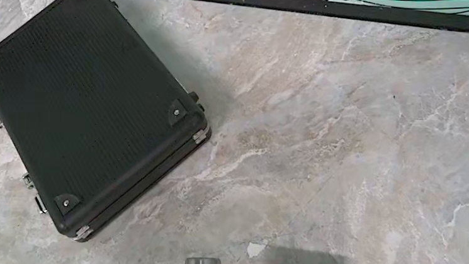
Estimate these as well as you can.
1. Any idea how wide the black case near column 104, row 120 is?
20.4 centimetres
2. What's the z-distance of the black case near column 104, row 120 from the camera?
52.1 centimetres
